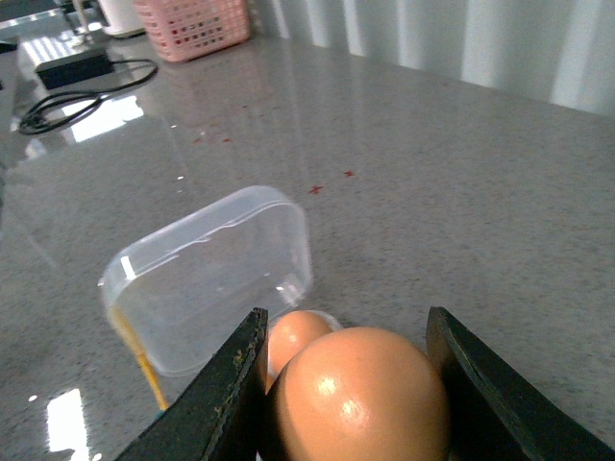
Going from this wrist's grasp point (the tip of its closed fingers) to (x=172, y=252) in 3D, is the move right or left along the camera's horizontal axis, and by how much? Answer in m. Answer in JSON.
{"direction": "left", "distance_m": 0.065}

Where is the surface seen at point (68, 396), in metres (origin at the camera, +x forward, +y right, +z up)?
(0.277, -0.175, -0.118)

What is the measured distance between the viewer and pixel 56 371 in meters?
0.296

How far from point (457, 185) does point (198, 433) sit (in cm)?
37.5

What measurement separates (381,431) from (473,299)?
0.770 feet

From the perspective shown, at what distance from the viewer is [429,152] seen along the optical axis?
44.5 centimetres

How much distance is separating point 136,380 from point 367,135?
38.4 cm

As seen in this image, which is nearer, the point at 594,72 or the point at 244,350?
the point at 244,350

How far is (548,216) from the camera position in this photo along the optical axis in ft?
1.072

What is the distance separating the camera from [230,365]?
0.245 ft

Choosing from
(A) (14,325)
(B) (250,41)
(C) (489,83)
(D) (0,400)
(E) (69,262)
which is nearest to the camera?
(D) (0,400)

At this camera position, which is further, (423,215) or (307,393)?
(423,215)

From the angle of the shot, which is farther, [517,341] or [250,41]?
[250,41]

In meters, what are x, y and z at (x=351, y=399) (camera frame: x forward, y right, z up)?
(0.072, 0.008, -0.031)

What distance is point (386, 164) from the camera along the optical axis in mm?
440

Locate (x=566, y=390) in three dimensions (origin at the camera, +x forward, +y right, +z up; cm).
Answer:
(21.8, 14.9, -9.0)

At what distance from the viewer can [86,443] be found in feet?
0.812

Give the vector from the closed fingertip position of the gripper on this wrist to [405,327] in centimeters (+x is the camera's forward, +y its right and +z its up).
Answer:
(17.1, 6.1, -4.3)

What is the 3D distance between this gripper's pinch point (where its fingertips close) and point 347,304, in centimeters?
20.1

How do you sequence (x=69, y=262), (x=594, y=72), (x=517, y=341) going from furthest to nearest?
(x=594, y=72) > (x=69, y=262) > (x=517, y=341)

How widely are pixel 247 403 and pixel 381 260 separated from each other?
0.261m

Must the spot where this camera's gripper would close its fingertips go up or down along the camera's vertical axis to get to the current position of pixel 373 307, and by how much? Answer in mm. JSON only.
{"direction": "down", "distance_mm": 33}

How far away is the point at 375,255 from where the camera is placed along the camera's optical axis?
1.089 ft

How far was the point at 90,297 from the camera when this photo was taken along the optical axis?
356mm

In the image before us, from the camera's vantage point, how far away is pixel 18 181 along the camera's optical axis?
59.9cm

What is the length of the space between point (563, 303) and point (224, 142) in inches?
18.42

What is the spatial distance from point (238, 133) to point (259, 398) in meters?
0.546
